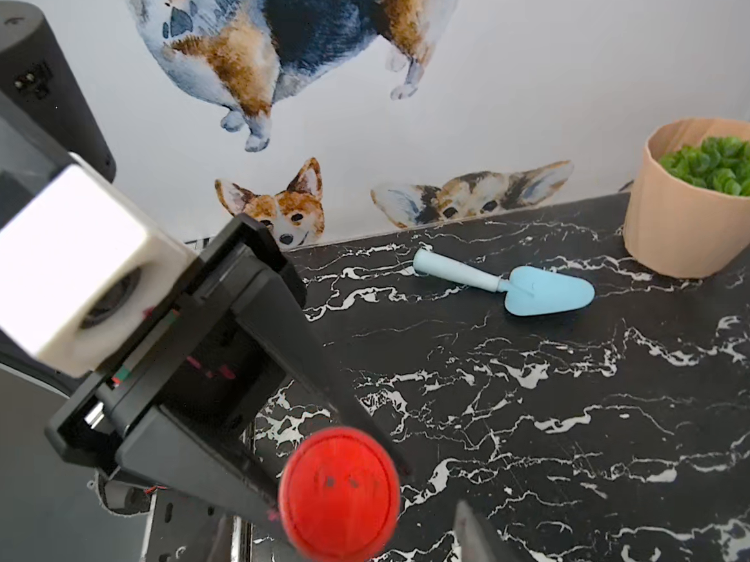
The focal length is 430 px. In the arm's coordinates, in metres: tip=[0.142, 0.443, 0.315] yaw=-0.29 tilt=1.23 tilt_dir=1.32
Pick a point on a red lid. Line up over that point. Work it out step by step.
Red lid: at (340, 477)
Going straight down, the gripper lands at: (355, 558)
Offset right in the image: about -0.003 m
Offset up in the image: about 0.017 m
Image right, in the arm's axes = (cos(yaw), sin(yaw)) = (cos(-0.29), sin(-0.29)) = (0.958, -0.286)
Image up, in the arm's axes = (-sin(yaw), cos(yaw)) = (0.286, 0.958)
Move = offset right * image right + offset up * image up = -0.003 * (0.958, -0.286) + 0.017 * (0.286, 0.958) = (0.002, 0.017) m
Target = tip + move = (0.142, 0.443) + (0.002, 0.017) = (0.144, 0.460) m
Length of the move = sqrt(0.002^2 + 0.017^2) = 0.017 m
Already lined up (within 0.02 m)? 0.017 < 0.02, so yes
